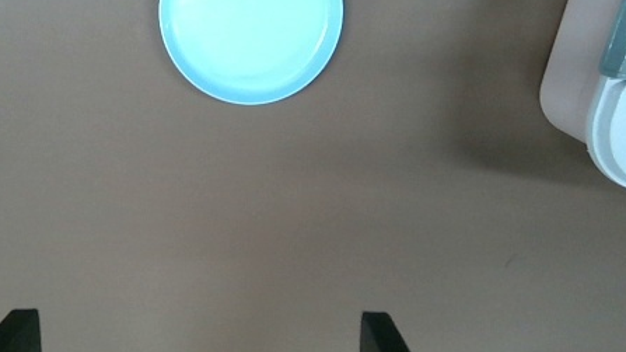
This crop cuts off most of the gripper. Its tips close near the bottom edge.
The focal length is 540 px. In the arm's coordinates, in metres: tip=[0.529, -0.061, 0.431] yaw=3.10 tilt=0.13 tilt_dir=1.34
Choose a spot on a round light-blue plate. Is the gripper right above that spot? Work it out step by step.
Round light-blue plate: at (249, 11)
Where the gripper would land: (234, 108)
Error right in the picture ≈ 0.018 m
Error up in the picture ≈ 0.102 m
Picture right, in the arm's axes = (cos(yaw), sin(yaw)) = (cos(3.10), sin(3.10)) = (-0.999, 0.042)
Picture up, in the arm's axes = (-sin(yaw), cos(yaw)) = (-0.042, -0.999)
Move = error right * picture right + error up * picture up = 0.018 * (-0.999, 0.042) + 0.102 * (-0.042, -0.999) = (-0.022, -0.101) m
Target = tip + move = (0.529, -0.061) + (-0.022, -0.101) = (0.507, -0.162) m
Distance to move = sqrt((-0.022)^2 + (-0.101)^2) = 0.103 m
Lined up (within 0.02 m)? 0.103 >= 0.02, so no
